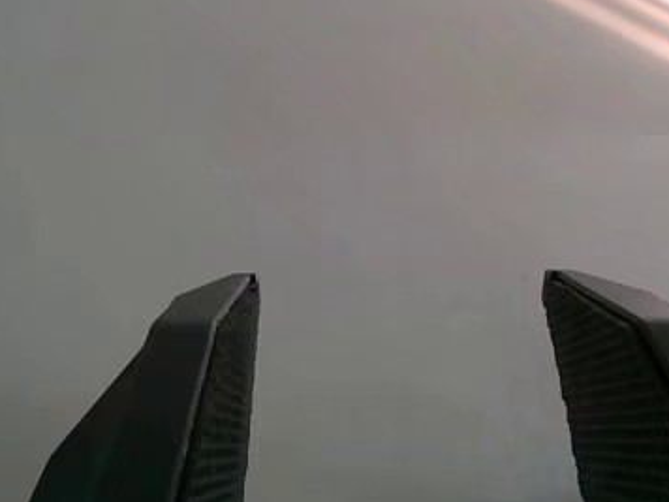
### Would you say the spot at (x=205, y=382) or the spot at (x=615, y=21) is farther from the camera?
The spot at (x=615, y=21) is the more distant one.

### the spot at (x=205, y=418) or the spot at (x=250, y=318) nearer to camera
I'd say the spot at (x=205, y=418).

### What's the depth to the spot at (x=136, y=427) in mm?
Around 67 mm.

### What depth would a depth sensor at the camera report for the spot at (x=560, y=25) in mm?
I'd say 618 mm.

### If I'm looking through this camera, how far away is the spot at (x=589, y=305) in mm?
88 mm, roughly.

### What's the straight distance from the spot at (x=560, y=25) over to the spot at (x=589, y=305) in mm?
Looks like 587 mm.

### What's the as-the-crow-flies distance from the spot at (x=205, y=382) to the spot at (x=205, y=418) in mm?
Around 4 mm.

